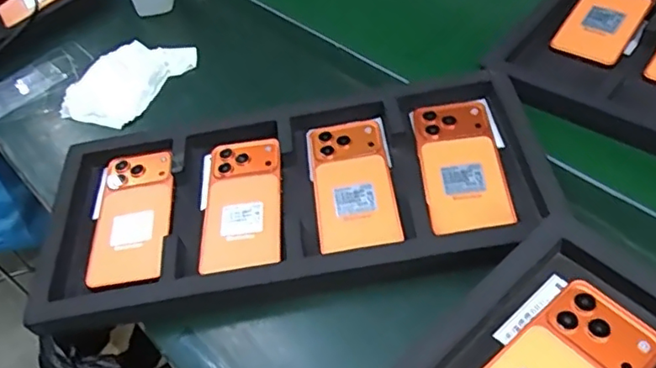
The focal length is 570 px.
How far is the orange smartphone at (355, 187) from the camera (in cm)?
55.5
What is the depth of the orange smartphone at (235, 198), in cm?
55.6
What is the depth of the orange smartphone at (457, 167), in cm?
54.8
